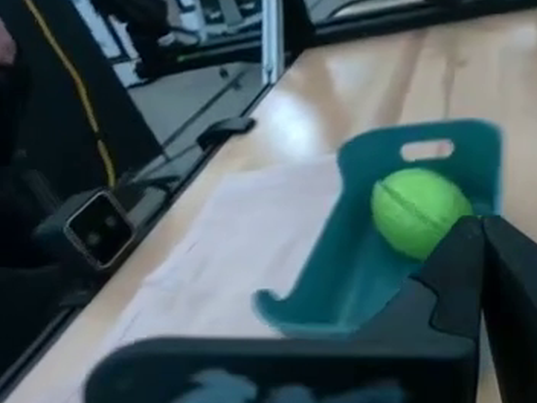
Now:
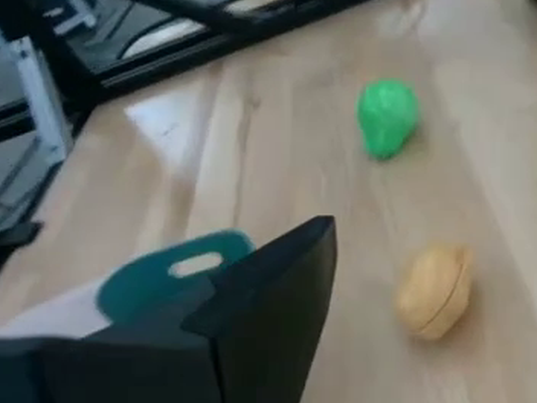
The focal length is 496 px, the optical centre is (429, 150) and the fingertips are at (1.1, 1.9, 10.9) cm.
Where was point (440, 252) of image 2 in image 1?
out of view
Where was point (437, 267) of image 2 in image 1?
out of view
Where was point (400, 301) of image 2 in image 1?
out of view
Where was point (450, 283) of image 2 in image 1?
out of view
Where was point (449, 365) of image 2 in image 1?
out of view
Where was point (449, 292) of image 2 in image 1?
out of view
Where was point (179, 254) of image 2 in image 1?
[411, 134]
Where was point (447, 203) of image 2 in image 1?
out of view
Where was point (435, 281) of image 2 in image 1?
out of view
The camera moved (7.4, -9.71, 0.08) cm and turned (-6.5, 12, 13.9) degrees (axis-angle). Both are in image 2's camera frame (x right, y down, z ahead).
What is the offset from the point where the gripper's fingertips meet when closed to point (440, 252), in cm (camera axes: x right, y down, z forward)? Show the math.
Same point in image 1: out of view, so can't triangulate
Depth by eye ≈ 26.8 cm
Right of the camera = (x − centre x) × depth / focal length = (440 − 429) × 26.8 / 496 = 0.6 cm
Down from the camera = (y − centre y) × depth / focal length = (252 − 150) × 26.8 / 496 = 5.5 cm
From the fingertips = (right, down, depth) − fingertips = (0.6, 5.5, 26.8) − (1.1, 1.9, 10.9) = (-0.5, 3.6, 15.9) cm
If I closed now, would that point be between the fingertips? no
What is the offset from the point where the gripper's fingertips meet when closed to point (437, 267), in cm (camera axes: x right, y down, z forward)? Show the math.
Same point in image 1: out of view, so can't triangulate
Depth by eye ≈ 26.0 cm
Right of the camera = (x − centre x) × depth / focal length = (437 − 429) × 26.0 / 496 = 0.4 cm
Down from the camera = (y − centre y) × depth / focal length = (267 − 150) × 26.0 / 496 = 6.1 cm
From the fingertips = (right, down, depth) − fingertips = (0.4, 6.1, 26.0) − (1.1, 1.9, 10.9) = (-0.7, 4.2, 15.1) cm
If I closed now, would that point be between the fingertips? no
